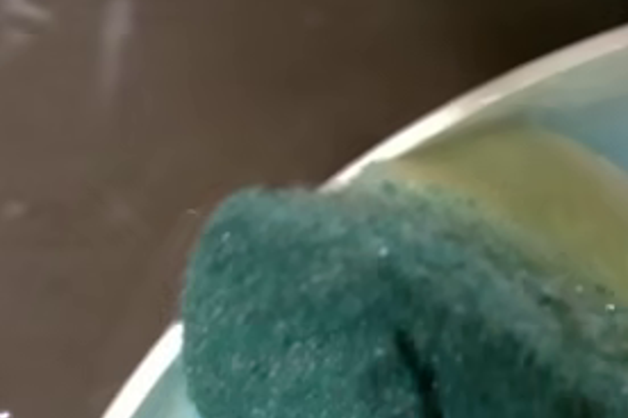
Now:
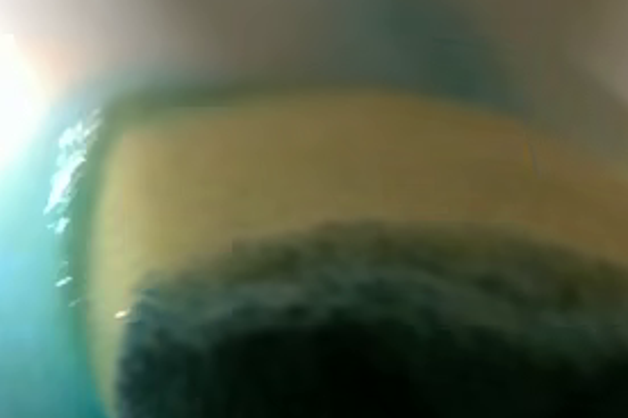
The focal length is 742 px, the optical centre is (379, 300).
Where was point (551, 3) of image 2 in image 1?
out of view
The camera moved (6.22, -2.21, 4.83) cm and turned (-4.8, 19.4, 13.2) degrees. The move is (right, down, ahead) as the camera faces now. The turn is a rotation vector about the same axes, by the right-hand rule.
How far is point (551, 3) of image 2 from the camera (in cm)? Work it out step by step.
Match in image 1: out of view, so can't triangulate
Depth by eye ≈ 9.5 cm
